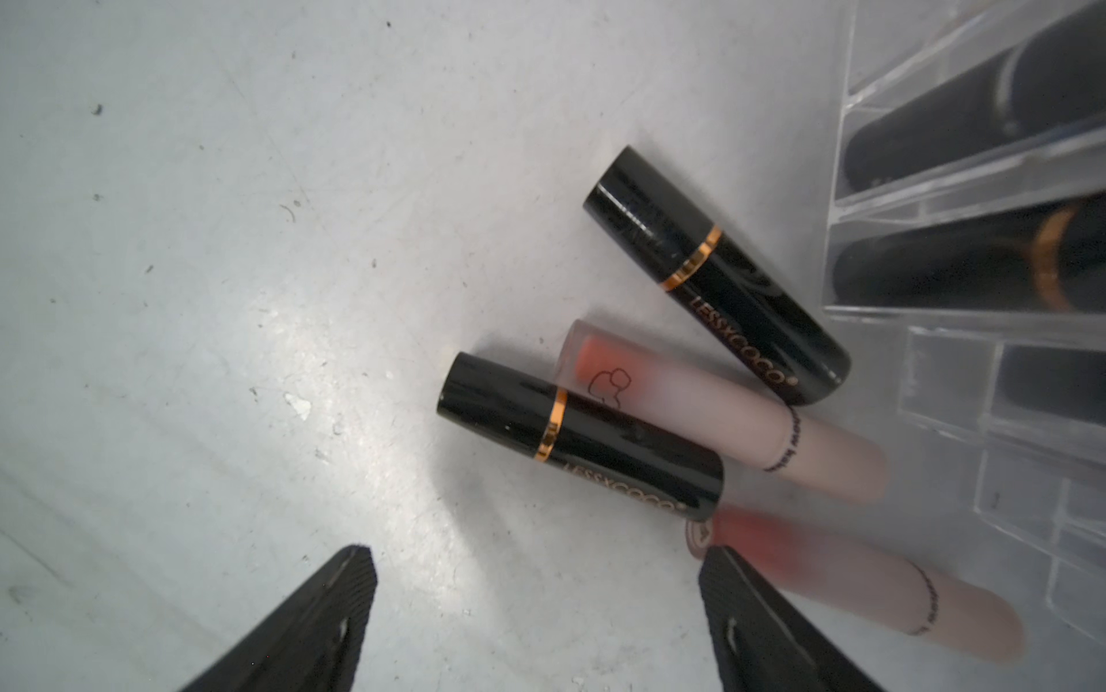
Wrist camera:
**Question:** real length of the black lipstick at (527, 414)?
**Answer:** 0.079 m

